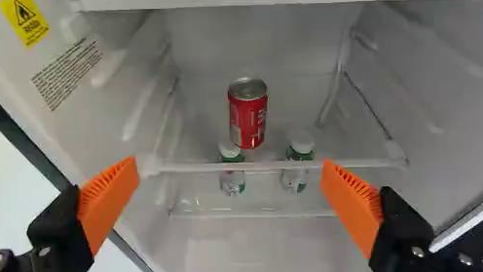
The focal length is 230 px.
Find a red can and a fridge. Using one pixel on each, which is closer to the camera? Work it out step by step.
Red can: pixel (247, 97), depth ≈ 32.3 cm
Fridge: pixel (96, 4), depth ≈ 19.7 cm
Comparison: 19.7 < 32.3
Closer to the camera: fridge
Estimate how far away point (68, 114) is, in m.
0.20
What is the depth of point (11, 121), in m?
0.17
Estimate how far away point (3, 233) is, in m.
0.65
